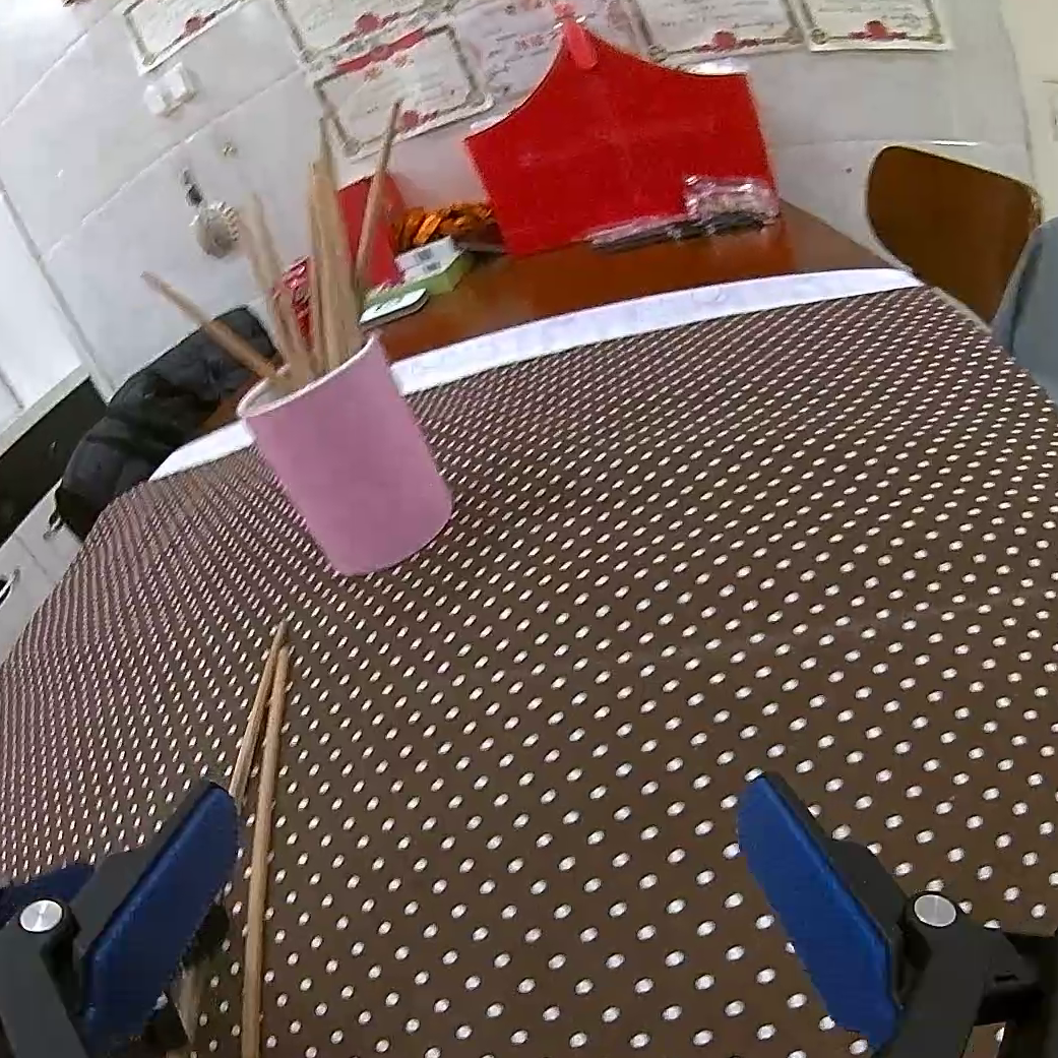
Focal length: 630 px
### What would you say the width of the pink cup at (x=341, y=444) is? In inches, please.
3 inches

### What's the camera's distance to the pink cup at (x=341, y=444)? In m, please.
0.29 meters

